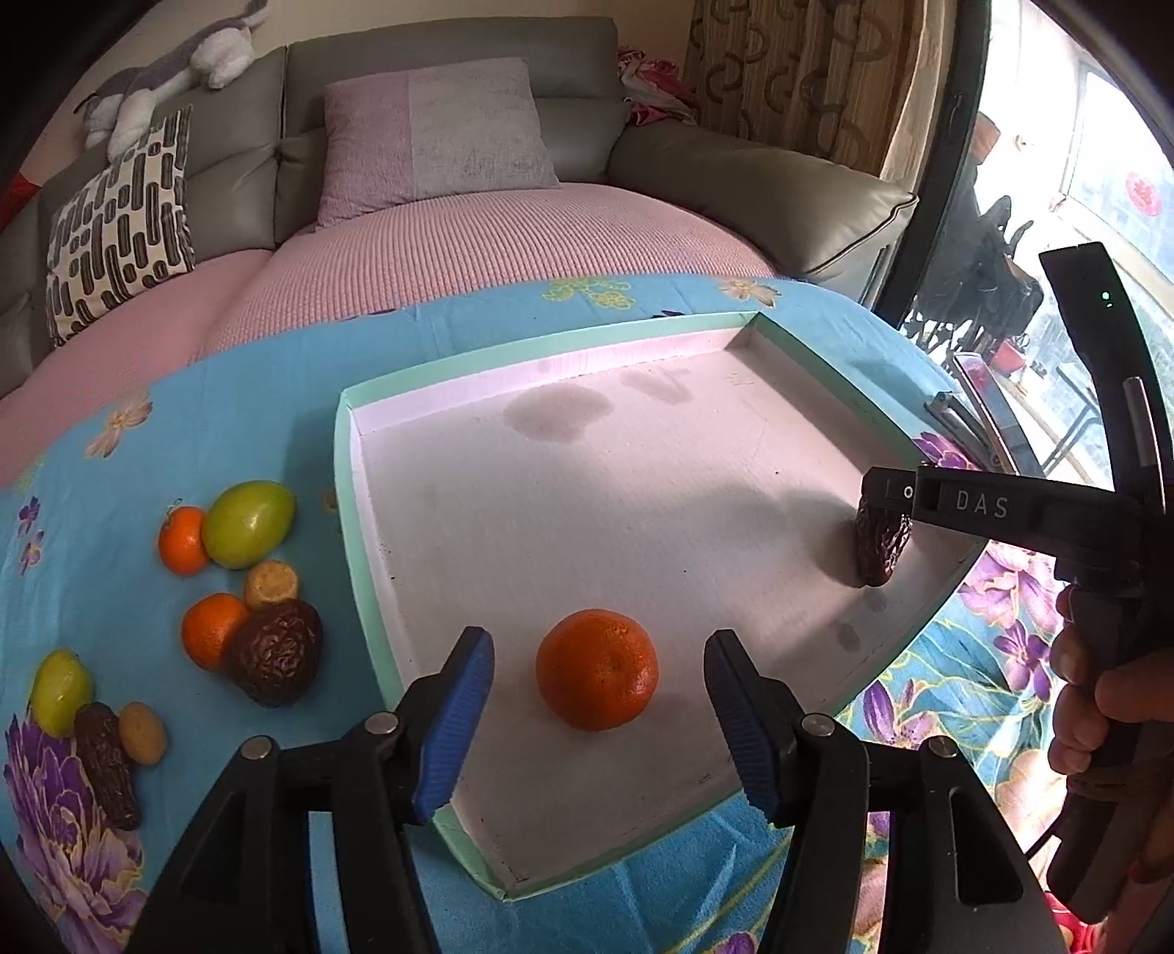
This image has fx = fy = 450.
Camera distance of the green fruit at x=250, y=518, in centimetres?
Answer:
15.5 cm
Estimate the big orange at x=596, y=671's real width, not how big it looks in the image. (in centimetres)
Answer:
3.7 cm
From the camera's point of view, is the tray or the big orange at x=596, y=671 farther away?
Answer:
the tray
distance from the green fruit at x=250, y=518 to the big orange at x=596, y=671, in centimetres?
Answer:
16.0 cm
